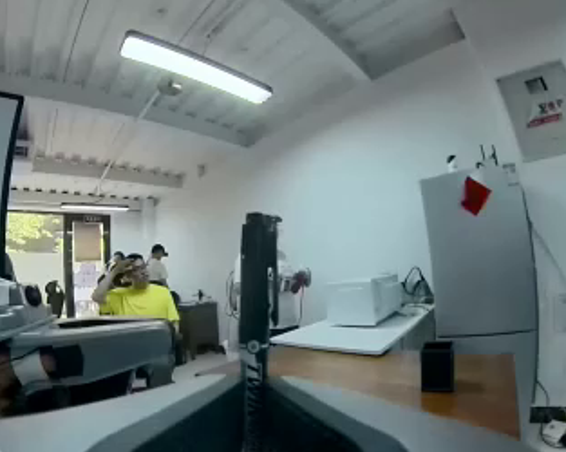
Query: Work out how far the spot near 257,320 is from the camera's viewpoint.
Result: 0.3 feet
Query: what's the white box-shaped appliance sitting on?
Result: a white tabletop
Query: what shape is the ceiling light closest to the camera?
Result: long and rectangular
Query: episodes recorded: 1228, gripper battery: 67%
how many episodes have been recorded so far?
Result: 1228 episodes
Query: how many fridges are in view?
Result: There is one fridge.
